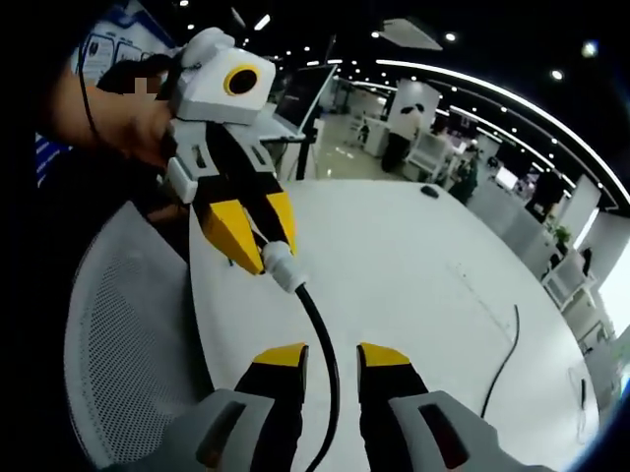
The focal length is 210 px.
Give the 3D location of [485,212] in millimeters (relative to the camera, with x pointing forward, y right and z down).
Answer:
(863, 868, -168)

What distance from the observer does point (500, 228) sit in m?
0.794

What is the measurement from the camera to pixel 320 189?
0.633 metres

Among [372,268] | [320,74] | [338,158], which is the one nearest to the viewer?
[372,268]

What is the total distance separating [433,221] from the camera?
67.0 centimetres

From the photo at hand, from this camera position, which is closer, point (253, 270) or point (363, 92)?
point (253, 270)

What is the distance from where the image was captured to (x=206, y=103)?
0.114 metres

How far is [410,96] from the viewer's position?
14.047 ft

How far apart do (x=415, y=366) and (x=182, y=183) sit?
1.216ft

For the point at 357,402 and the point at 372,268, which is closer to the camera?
the point at 357,402

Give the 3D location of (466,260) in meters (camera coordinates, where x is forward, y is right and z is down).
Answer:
(0.538, 0.441, 0.049)

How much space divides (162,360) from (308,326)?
0.215 m

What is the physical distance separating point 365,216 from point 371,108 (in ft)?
18.120

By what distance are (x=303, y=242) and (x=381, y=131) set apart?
157.57 inches

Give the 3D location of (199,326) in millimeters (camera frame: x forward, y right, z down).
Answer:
(244, -180, 120)

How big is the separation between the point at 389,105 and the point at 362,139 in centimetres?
176.1

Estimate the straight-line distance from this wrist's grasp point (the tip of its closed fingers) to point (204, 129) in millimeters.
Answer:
182

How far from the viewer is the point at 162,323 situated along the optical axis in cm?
20.0

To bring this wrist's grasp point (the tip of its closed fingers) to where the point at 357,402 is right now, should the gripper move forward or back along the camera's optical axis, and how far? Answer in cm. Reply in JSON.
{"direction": "forward", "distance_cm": 9.1}

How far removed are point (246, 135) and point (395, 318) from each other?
1.142 feet

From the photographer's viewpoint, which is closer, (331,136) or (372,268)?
(372,268)

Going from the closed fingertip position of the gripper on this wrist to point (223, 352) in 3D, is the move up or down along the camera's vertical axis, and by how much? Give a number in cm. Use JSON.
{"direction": "down", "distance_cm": 8.4}

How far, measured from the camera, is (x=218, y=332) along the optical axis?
248 mm

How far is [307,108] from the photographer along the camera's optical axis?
0.498m

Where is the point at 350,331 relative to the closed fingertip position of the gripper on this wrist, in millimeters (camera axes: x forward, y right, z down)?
(175, 38, 74)

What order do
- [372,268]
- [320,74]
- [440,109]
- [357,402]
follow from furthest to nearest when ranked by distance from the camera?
[440,109] → [320,74] → [372,268] → [357,402]

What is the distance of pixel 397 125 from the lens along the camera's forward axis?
3.040 m
